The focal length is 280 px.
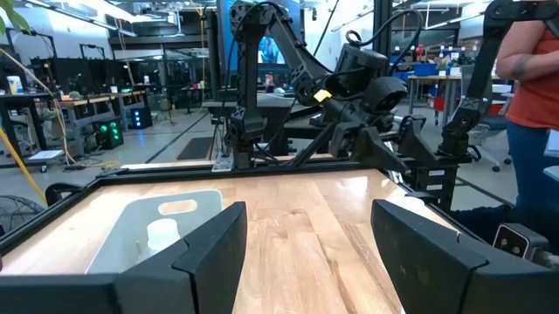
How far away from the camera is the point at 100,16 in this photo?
4401 mm

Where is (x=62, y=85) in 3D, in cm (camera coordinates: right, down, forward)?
(-268.4, -90.9, 342.1)

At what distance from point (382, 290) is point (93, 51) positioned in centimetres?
542.1

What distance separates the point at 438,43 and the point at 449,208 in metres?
4.824

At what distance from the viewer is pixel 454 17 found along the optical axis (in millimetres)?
4445

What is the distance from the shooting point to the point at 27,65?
11.344ft

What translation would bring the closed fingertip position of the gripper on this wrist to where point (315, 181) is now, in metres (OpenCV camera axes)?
(0.071, 0.033, 0.569)

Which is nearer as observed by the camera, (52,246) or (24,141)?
(52,246)

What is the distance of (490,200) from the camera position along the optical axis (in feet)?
7.213

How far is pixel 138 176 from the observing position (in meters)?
0.709

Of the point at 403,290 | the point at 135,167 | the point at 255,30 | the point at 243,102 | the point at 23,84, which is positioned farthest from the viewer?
the point at 23,84

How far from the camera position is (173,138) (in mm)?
4041

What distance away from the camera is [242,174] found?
72.3 cm

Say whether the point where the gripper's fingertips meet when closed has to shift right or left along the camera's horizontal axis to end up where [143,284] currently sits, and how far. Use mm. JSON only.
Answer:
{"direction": "left", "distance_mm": 31}

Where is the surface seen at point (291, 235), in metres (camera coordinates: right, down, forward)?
(0.015, 0.124, 0.461)

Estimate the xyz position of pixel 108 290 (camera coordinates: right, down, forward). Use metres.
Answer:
(-0.022, 0.016, 0.035)

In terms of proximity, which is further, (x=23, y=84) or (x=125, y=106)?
(x=125, y=106)

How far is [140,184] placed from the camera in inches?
27.32

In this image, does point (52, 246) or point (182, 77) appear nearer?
point (52, 246)

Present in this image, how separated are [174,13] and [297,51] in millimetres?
4851

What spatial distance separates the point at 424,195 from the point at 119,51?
540.1 centimetres

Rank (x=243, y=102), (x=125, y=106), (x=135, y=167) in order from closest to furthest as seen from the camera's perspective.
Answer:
1. (x=243, y=102)
2. (x=135, y=167)
3. (x=125, y=106)

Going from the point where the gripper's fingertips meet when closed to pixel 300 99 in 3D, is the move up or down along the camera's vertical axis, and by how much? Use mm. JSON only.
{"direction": "up", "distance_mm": 132}

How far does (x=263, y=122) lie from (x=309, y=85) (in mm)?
241

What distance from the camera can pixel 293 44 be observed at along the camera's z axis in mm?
536

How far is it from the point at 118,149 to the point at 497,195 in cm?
410.7

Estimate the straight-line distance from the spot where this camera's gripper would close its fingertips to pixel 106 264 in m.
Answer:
0.288
